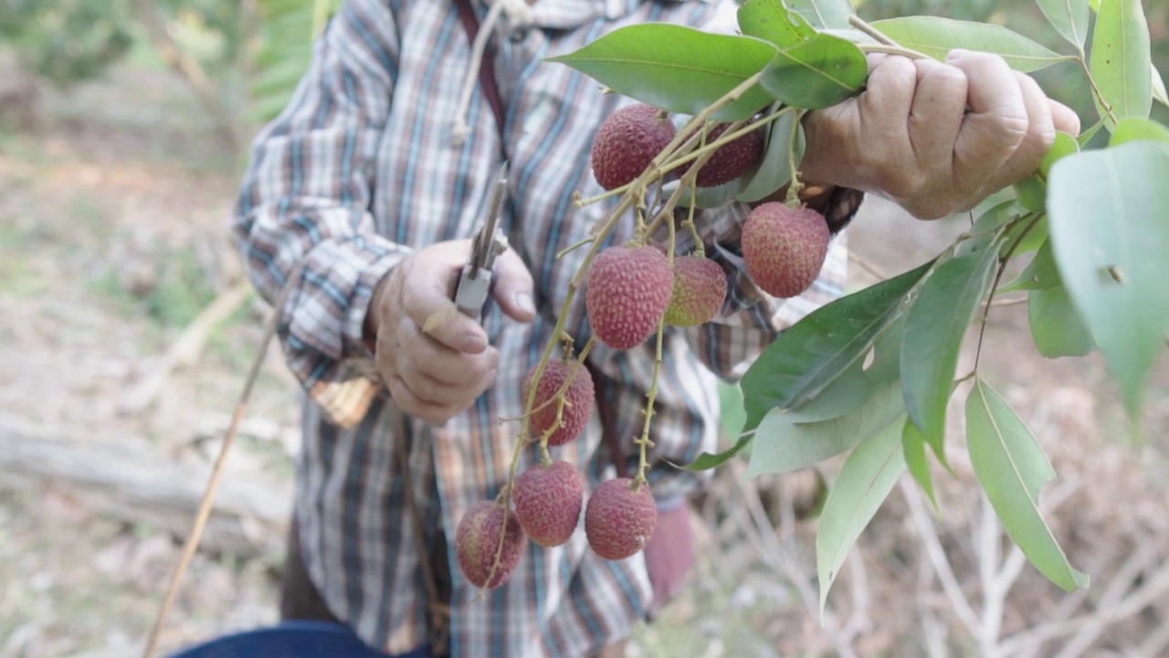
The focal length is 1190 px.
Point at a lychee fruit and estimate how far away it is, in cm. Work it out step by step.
Location: (628, 294)
Edge pixels: (610, 346), (643, 247)
Span in pixels = sqrt((643 - 610)^2 + (346 - 247)^2) = 104 px
True span ≈ 3.7 cm
Depth = focal length * true span / span in pixels = 1190 * 3.7 / 104 = 42.3 cm
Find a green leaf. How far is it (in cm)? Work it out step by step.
Location: (677, 68)
Edge pixels: (548, 58), (773, 99)
Span in pixels = sqrt((773 - 548)^2 + (99 - 58)^2) = 229 px
True span ≈ 8.4 cm
Depth = focal length * true span / span in pixels = 1190 * 8.4 / 229 = 43.7 cm
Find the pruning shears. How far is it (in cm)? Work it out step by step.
Location: (483, 254)
Edge pixels: (468, 315), (506, 162)
Span in pixels = sqrt((506 - 468)^2 + (315 - 162)^2) = 158 px
True span ≈ 7.1 cm
Depth = focal length * true span / span in pixels = 1190 * 7.1 / 158 = 53.5 cm
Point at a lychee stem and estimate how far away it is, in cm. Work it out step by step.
Location: (583, 269)
Edge pixels: (491, 574), (761, 71)
Span in pixels = sqrt((761 - 491)^2 + (574 - 71)^2) = 571 px
True span ≈ 20.0 cm
Depth = focal length * true span / span in pixels = 1190 * 20.0 / 571 = 41.7 cm
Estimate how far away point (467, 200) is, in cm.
73.3
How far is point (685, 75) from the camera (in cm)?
44.0
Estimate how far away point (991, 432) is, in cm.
47.1
